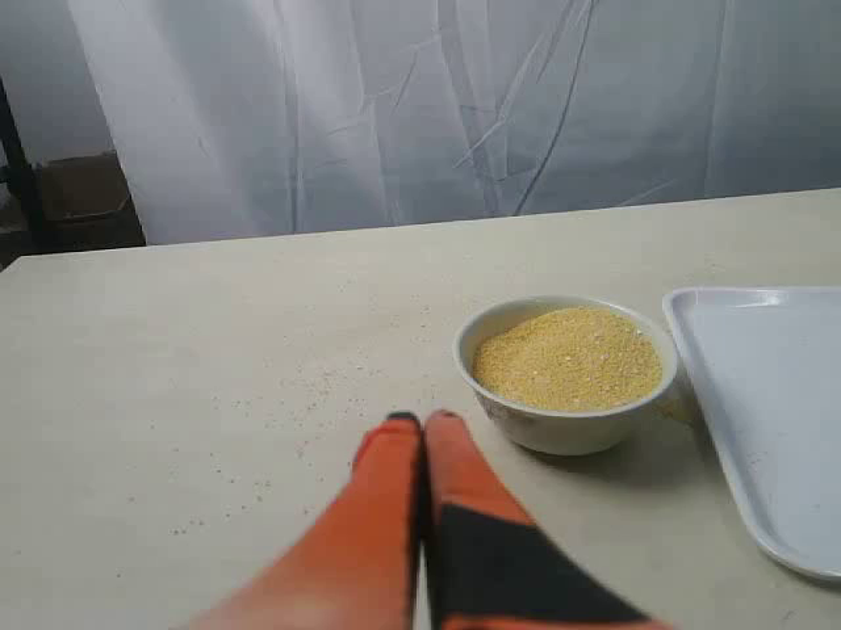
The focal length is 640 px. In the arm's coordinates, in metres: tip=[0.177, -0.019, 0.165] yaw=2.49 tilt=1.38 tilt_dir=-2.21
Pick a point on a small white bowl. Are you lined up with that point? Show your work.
Small white bowl: at (547, 432)
Spot straight below the gripper: below the picture
Error right in the picture ≈ 0.057 m
Error up in the picture ≈ 0.168 m
Picture right, in the arm's axes = (cos(yaw), sin(yaw)) = (cos(2.49), sin(2.49)) = (-0.795, 0.606)
Picture up, in the arm's axes = (-sin(yaw), cos(yaw)) = (-0.606, -0.795)
Move = error right · picture right + error up · picture up = 0.057 · (-0.795, 0.606) + 0.168 · (-0.606, -0.795) = (-0.147, -0.099) m
Goal = tip + move = (0.177, -0.019) + (-0.147, -0.099) = (0.030, -0.118) m
Distance to move = √((-0.147)² + (-0.099)²) = 0.177 m
Lined up (within 0.02 m)? 0.177 ≥ 0.02, so no
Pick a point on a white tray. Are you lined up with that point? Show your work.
White tray: at (760, 348)
Spot straight below the gripper: below the picture
Error right in the picture ≈ 0.223 m
Error up in the picture ≈ 0.277 m
Picture right, in the arm's axes = (cos(yaw), sin(yaw)) = (cos(2.49), sin(2.49)) = (-0.795, 0.606)
Picture up, in the arm's axes = (-sin(yaw), cos(yaw)) = (-0.606, -0.795)
Move = error right · picture right + error up · picture up = 0.223 · (-0.795, 0.606) + 0.277 · (-0.606, -0.795) = (-0.345, -0.085) m
Goal = tip + move = (0.177, -0.019) + (-0.345, -0.085) = (-0.168, -0.104) m
Distance to move = √((-0.345)² + (-0.085)²) = 0.355 m
Lined up (within 0.02 m)? 0.355 ≥ 0.02, so no
